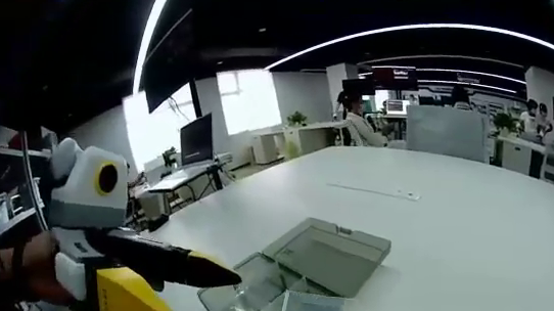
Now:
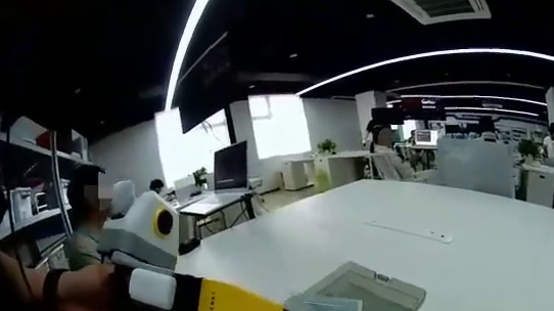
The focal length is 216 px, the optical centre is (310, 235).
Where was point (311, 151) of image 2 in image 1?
[281, 125]
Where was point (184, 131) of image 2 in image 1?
[150, 111]
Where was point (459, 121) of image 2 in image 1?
[433, 93]
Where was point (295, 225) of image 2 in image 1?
[261, 192]
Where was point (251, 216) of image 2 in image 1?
[219, 187]
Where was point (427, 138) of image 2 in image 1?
[399, 107]
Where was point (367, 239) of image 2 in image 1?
[332, 200]
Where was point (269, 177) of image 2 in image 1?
[239, 152]
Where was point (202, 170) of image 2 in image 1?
[172, 150]
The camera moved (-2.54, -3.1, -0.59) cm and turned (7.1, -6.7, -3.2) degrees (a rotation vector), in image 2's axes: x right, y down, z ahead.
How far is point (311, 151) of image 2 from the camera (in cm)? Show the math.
Match in image 1: (281, 125)
Lens distortion: too large to triangulate
Depth ≈ 538.5 cm
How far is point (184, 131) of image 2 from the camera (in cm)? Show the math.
Match in image 1: (150, 111)
Lens distortion: too large to triangulate
Depth ≈ 96.7 cm
